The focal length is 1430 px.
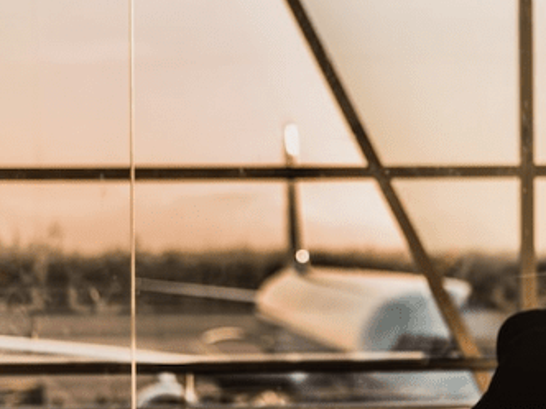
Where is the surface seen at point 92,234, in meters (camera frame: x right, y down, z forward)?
(-0.57, 0.09, 4.60)

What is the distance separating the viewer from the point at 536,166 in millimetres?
4544

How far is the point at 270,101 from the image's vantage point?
15.0 feet

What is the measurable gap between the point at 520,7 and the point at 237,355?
56.8 inches

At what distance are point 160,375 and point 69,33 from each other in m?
1.13

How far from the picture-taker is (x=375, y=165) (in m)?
4.57

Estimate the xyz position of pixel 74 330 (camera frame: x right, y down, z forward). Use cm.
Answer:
(-63, 40, 460)

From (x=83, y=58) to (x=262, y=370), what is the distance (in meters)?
1.15

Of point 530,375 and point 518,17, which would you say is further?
point 518,17

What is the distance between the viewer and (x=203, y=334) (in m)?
4.61

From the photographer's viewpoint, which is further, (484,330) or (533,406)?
(484,330)

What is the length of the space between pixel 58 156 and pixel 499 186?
4.62ft

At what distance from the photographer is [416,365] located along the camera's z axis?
15.0 feet

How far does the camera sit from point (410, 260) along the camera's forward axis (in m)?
4.60

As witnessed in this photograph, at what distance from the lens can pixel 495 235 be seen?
15.0 feet

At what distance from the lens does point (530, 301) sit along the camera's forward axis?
4555 millimetres

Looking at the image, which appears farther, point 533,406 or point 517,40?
point 517,40

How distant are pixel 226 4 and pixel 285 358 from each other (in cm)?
115

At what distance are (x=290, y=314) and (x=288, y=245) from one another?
24cm

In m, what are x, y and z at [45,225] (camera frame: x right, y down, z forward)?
(-0.73, 0.07, 4.61)

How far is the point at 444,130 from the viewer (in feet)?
15.0
